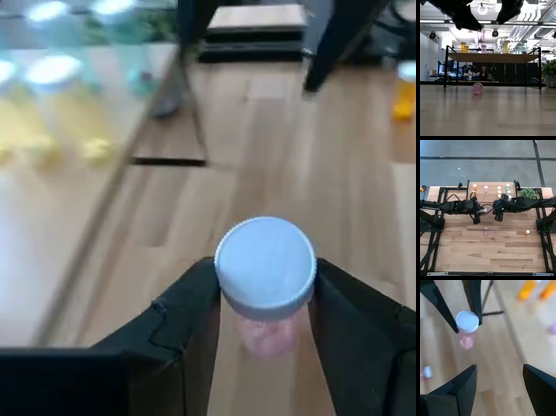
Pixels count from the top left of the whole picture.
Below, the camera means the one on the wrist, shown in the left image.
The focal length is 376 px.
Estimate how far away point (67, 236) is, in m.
0.20
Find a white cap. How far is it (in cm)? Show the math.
Pixel: (266, 277)
Edges: (252, 219), (281, 317)
Apparent size = √((281 - 252)² + (317 - 219)²) = 102 px
Actual size ≈ 2.7 cm
Depth = focal length × actual size / apparent size = 376 × 2.7 / 102 = 10.0 cm
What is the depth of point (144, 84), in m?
0.28
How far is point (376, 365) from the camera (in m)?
0.07
